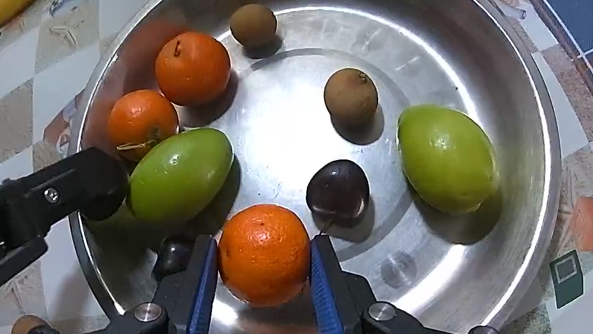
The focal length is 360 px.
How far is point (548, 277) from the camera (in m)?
0.123
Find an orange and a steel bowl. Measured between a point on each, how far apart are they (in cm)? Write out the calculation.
Orange: at (265, 241), depth ~ 11.0 cm
Steel bowl: at (381, 11), depth ~ 18.3 cm
Difference across the image ~ 12.8 cm
Depth difference = 18.3 - 11.0 = 7.3 cm
Straight-line distance = sqrt(difference across the image**2 + depth difference**2) = sqrt(12.8**2 + 7.3**2) = 14.7 cm
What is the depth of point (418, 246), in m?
0.147
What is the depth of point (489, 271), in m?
0.120
